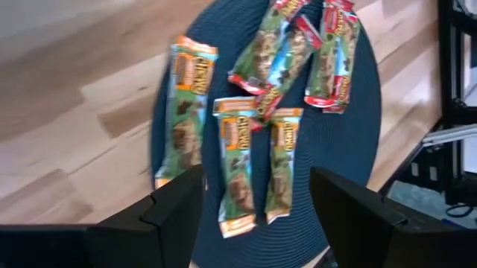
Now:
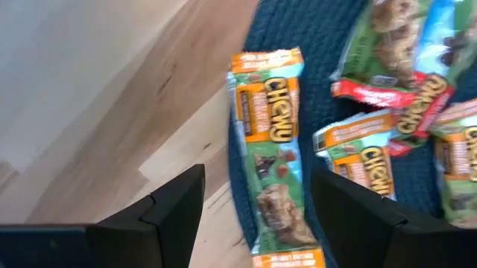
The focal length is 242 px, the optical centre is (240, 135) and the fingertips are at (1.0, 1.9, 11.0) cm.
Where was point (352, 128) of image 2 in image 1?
[234, 103]
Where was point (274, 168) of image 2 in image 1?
[190, 110]
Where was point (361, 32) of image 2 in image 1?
[248, 51]
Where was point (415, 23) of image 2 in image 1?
[271, 57]
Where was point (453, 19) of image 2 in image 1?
[285, 63]
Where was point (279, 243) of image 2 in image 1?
[179, 166]
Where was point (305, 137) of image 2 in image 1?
[210, 98]
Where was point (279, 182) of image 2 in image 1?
[191, 120]
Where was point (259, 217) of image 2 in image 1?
[170, 145]
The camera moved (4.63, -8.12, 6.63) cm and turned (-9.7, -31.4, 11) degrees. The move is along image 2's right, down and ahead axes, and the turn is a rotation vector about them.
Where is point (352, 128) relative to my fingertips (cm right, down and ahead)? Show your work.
Same point in image 1: (234, 103)
Lens distortion: small
Corrected for the turn = (234, 103) rotated by (9.7, 31.4, -11) degrees = (369, 38)
Shift in y = 38 - 128 = -90 px
Pixels from centre = 38 - 135 = -97 px
Depth = (focal length · move down - pixels from centre · move ahead) / shift = (242 · (-8.12) - (-97) · 6.63) / (-90) = (-1965.04 - (-643.11)) / (-90) = -1321.93 / (-90) = 14.7 cm
Right of the camera = (x - centre x) · depth / focal length = (352 - 240) · 14.7 / 242 = 6.8 cm
Down from the camera = (y - centre y) · depth / focal length = (128 - 135) · 14.7 / 242 = -0.4 cm
Offset = (right, down, depth) - fingertips = (6.8, -0.4, 14.7) - (1.0, 1.9, 11.0) = (5.8, -2.3, 3.7) cm
Would the fingertips close on that exact spot? no
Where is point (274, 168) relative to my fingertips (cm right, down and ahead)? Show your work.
Same point in image 1: (190, 110)
Lens distortion: small
Corrected for the turn = (190, 110) rotated by (9.7, 31.4, -11) degrees = (318, 62)
Shift in y = 62 - 168 = -106 px
Pixels from centre = 62 - 135 = -73 px
Depth = (focal length · move down - pixels from centre · move ahead) / shift = (242 · (-8.12) - (-73) · 6.63) / (-106) = (-1965.04 - (-483.99)) / (-106) = -1481.05 / (-106) = 14.0 cm
Right of the camera = (x - centre x) · depth / focal length = (274 - 240) · 14.0 / 242 = 2.0 cm
Down from the camera = (y - centre y) · depth / focal length = (168 - 135) · 14.0 / 242 = 1.9 cm
Offset = (right, down, depth) - fingertips = (2.0, 1.9, 14.0) - (1.0, 1.9, 11.0) = (1.0, 0.0, 3.0) cm
Would the fingertips close on that exact spot? no
